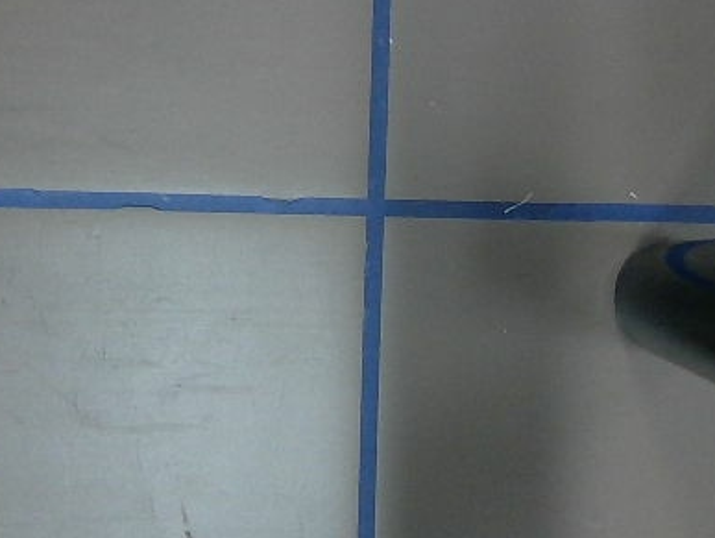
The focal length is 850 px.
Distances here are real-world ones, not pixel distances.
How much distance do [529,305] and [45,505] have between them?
302 mm

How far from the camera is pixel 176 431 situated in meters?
0.493

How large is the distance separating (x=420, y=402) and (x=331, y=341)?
0.203 feet

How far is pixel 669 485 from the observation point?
0.493m

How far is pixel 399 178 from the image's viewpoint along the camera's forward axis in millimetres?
480

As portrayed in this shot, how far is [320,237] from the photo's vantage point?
1.585 ft

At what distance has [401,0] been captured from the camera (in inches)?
18.59

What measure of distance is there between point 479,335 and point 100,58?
263mm

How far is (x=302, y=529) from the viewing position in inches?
19.56

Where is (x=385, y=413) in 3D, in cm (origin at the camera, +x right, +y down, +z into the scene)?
(1.6, 8.3, 49.1)

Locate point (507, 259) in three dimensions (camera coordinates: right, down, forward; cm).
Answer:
(8.5, -0.5, 48.3)

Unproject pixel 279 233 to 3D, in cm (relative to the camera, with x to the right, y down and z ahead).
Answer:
(-4.4, -2.0, 48.3)

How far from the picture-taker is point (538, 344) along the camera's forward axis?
0.487 metres

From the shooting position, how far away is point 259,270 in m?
0.485

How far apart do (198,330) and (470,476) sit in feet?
0.582

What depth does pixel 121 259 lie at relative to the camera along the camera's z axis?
1.592 feet

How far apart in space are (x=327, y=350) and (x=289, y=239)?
6.7 cm

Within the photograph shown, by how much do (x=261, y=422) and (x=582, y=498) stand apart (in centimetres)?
19.1
